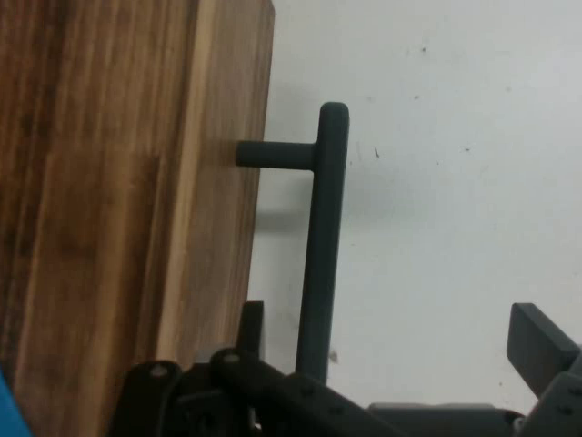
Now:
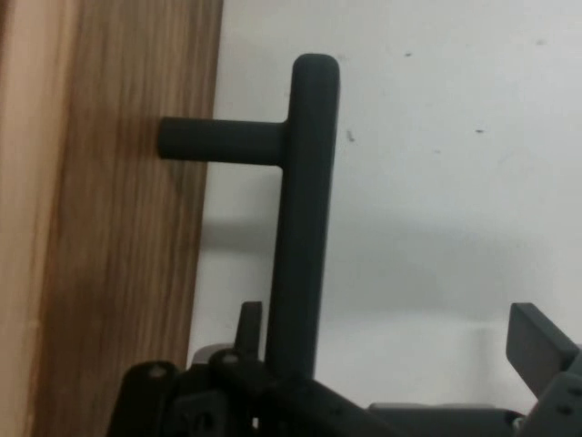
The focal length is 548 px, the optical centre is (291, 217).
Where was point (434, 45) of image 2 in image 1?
[435, 90]
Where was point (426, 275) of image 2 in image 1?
[431, 249]
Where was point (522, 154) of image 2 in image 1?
[497, 165]
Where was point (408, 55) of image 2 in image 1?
[416, 97]
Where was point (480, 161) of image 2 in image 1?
[468, 170]
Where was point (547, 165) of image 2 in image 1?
[515, 172]
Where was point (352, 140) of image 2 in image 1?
[378, 156]
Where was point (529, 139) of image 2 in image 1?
[502, 155]
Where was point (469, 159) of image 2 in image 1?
[461, 169]
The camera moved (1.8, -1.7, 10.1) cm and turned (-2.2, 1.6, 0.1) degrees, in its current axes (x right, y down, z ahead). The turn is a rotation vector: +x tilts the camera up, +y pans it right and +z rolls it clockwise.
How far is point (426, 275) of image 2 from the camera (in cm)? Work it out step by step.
Same point in image 1: (431, 249)
Lens distortion: small
Without the rotation = (431, 249) rotated by (2.2, -1.6, -0.1) degrees = (415, 228)
Disparity in y = 228 − 275 = -47 px
Pixels from centre = 228 − 217 = 11 px
Depth = (focal length × move down − pixels from centre × move ahead) / disparity = (548 × (-1.7) − 11 × 10.1) / (-47) = (-931.6 − 111.1) / (-47) = -1042.7 / (-47) = 22.2 cm
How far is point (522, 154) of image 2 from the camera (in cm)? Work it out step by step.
Same point in image 1: (497, 165)
Lens distortion: small
Without the rotation = (497, 165) rotated by (2.2, -1.6, -0.1) degrees = (480, 144)
Disparity in x = 480 − 522 = -42 px
Pixels from centre = 480 − 291 = 189 px
Depth = (focal length × move right − pixels from centre × move ahead) / disparity = (548 × 1.8 − 189 × 10.1) / (-42) = (986.4 − 1908.9) / (-42) = -922.5 / (-42) = 22.0 cm
